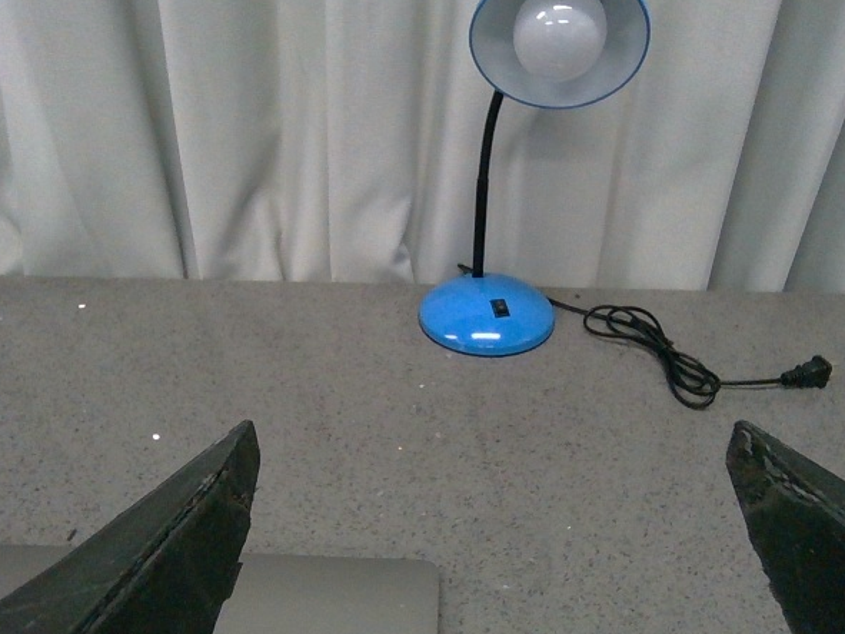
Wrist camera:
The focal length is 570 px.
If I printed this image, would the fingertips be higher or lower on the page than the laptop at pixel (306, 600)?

The fingertips are higher in the image.

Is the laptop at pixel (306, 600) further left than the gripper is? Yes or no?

yes

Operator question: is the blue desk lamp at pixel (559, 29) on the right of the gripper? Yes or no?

yes

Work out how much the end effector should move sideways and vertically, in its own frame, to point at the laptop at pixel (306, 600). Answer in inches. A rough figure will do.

Move 3 inches to the left and 9 inches down.

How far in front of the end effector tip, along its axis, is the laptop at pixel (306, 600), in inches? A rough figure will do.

It's 5 inches.

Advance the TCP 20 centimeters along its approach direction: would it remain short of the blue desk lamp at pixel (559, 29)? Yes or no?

yes

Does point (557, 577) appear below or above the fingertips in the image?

Point (557, 577) appears below the fingertips in the image.

